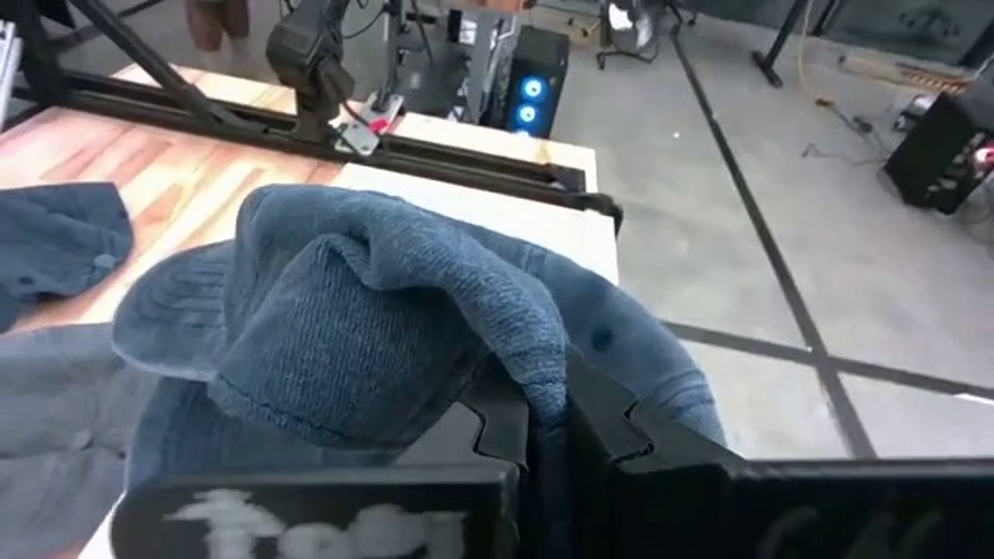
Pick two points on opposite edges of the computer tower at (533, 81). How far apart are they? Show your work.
Real size ≈ 23.1 cm
Endpoints: (509, 76), (561, 88)
Size in pixels = √((561 − 509)² + (88 − 76)²) = 53 px
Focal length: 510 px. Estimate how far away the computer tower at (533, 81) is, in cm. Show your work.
Depth = focal length × real size / size in pixels = 510 × 23.1 / 53 = 222.3 cm
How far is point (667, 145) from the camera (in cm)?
294.5
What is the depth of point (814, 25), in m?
4.45
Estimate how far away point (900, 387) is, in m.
1.78
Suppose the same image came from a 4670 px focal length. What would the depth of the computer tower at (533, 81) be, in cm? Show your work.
Depth = focal length × real size / size in pixels = 4670 × 23.1 / 53 = 2035.4 cm
